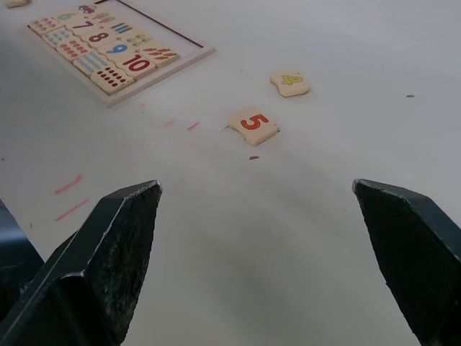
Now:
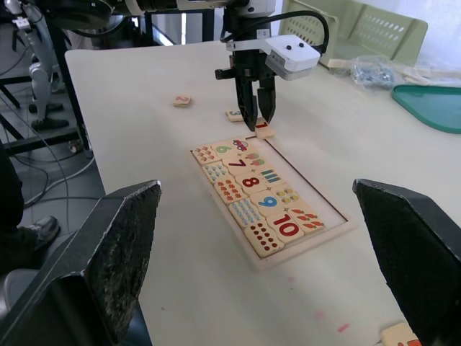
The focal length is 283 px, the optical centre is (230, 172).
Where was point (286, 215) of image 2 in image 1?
[137, 55]
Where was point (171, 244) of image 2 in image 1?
[9, 108]
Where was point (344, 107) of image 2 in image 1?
out of view
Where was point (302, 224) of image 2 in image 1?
[153, 58]
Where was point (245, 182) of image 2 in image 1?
[92, 38]
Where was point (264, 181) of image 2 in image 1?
[114, 33]
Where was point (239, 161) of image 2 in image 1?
[85, 23]
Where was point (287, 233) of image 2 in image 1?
[137, 69]
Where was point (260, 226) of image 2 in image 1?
[108, 70]
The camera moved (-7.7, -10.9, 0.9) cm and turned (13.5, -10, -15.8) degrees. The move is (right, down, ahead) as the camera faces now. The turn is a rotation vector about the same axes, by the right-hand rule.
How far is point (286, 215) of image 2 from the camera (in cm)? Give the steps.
In image 1: (137, 55)
Lens distortion: small
With the camera's turn undone = (137, 55) rotated by (-13.5, 10, 15.8) degrees = (216, 117)
Shift in y = 117 - 215 = -98 px
Pixels from centre = 117 - 172 = -55 px
Depth = (focal length * move down - pixels from centre * move ahead) / shift = (283 * (-10.9) - (-55) * 0.9) / (-98) = (-3084.7 - (-49.5)) / (-98) = -3035.2 / (-98) = 31.0 cm
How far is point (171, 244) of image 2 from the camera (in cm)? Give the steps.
In image 1: (9, 108)
Lens distortion: too large to triangulate
Estimated depth: about 27.4 cm
